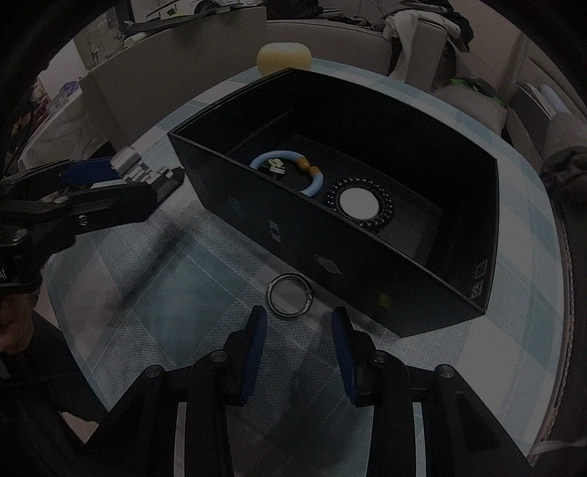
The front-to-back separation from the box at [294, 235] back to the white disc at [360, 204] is 5.6 centimeters.
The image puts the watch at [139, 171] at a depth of 11.0 centimeters.
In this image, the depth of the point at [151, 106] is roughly 24.8 centimeters.
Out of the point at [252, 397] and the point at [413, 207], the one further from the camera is the point at [413, 207].
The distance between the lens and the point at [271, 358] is 11.9 centimeters.
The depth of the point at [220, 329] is 12.5 centimeters.
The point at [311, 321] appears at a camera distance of 12.8 centimeters.
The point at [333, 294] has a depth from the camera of 13.5 centimeters.
